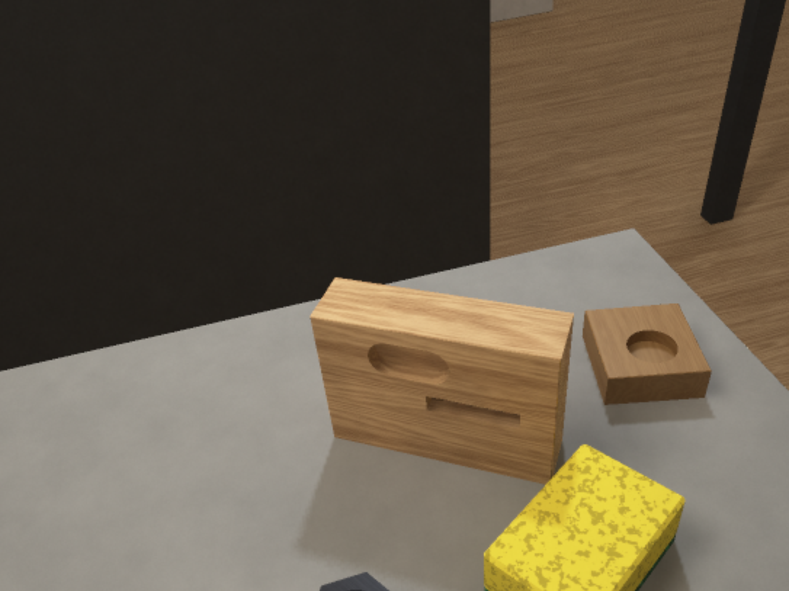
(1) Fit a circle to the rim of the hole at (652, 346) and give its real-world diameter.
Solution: 29 mm
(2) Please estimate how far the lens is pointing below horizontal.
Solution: 38 degrees
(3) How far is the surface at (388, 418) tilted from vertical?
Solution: 0 degrees
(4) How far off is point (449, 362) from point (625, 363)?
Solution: 129 mm
